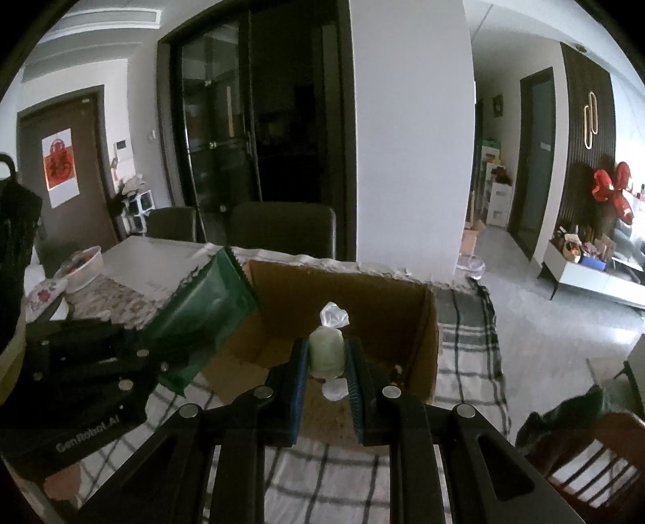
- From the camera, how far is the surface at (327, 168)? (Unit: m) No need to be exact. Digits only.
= 1.4
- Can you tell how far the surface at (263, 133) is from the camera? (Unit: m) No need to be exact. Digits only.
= 1.4
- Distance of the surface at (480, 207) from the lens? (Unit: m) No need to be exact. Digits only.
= 2.9
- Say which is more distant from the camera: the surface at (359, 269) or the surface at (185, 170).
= surface at (185, 170)
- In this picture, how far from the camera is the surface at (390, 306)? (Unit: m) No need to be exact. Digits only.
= 0.3
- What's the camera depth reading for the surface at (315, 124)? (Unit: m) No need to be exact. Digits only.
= 1.3
